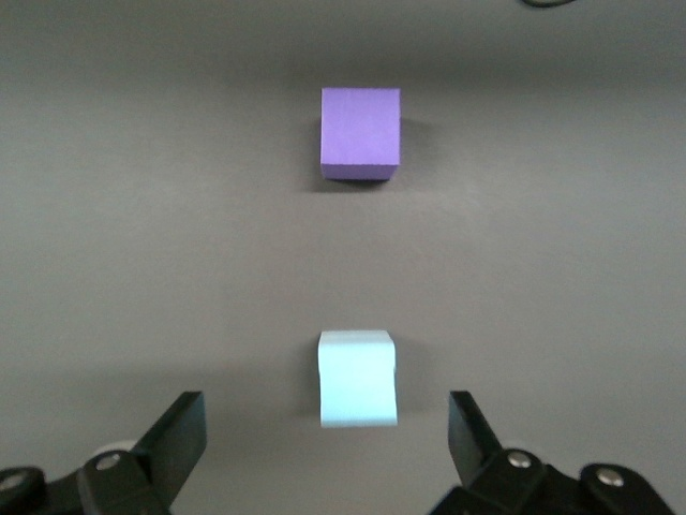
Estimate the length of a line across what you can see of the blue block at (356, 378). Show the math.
True size ≈ 6.0 cm
Edges: (319, 379), (396, 377)
Apparent size = √((396 - 319)² + (379 - 377)²) = 77 px
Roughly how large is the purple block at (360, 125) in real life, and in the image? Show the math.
True size ≈ 7.6 cm
Edges: (359, 180), (361, 88)
Apparent size = √((361 - 359)² + (180 - 88)²) = 92 px
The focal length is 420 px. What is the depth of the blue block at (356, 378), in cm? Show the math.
Depth = focal length × true size / apparent size = 420 × 6.0 / 77 = 32.7 cm
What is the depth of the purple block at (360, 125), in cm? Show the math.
Depth = focal length × true size / apparent size = 420 × 7.6 / 92 = 34.7 cm
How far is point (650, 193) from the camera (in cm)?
38.4
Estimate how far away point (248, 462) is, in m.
0.38
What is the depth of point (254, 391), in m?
0.38
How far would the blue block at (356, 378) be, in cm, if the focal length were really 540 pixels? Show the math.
Depth = focal length × true size / apparent size = 540 × 6.0 / 77 = 42.1 cm
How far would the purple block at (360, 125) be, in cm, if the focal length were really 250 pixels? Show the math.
Depth = focal length × true size / apparent size = 250 × 7.6 / 92 = 20.7 cm
